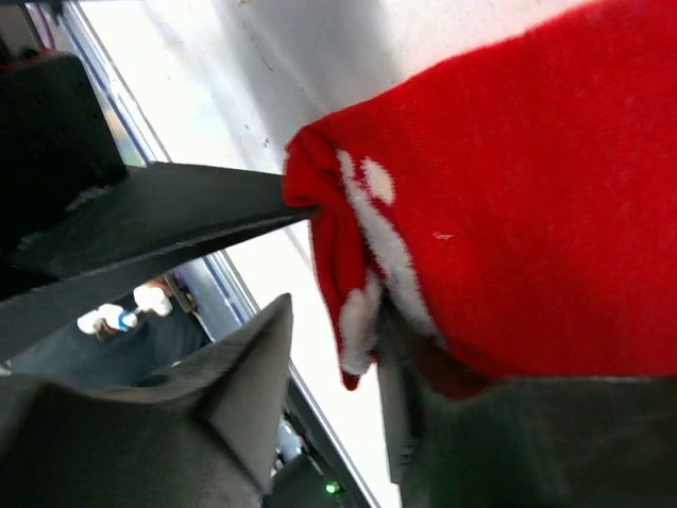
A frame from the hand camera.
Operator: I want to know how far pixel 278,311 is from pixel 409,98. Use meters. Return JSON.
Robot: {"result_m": 0.071}
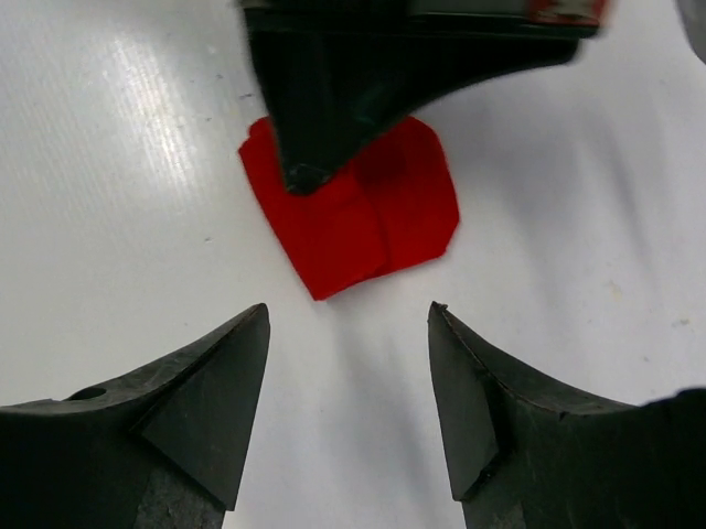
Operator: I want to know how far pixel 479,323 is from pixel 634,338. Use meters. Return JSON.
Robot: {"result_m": 0.092}
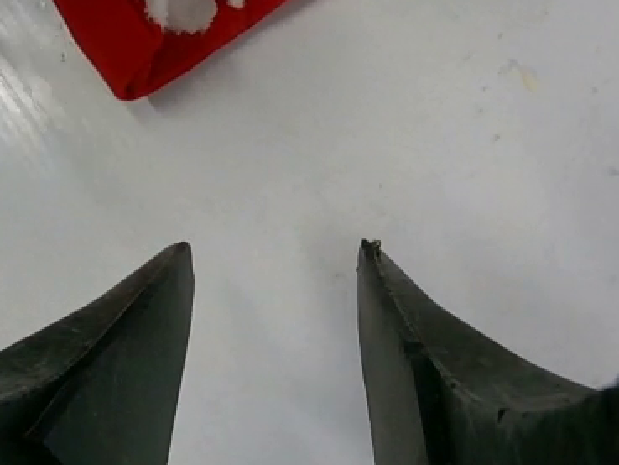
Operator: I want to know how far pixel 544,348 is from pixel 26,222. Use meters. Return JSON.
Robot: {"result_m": 0.181}
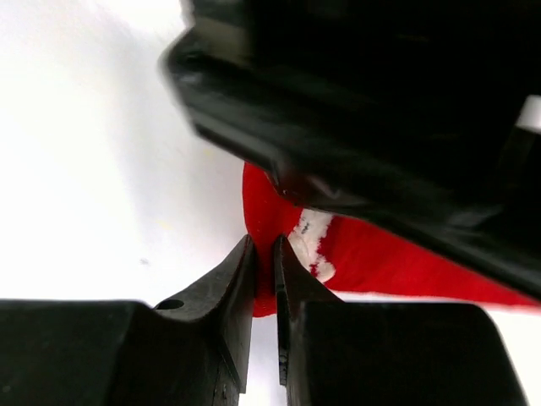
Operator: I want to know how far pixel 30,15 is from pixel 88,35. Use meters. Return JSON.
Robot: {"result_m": 0.022}
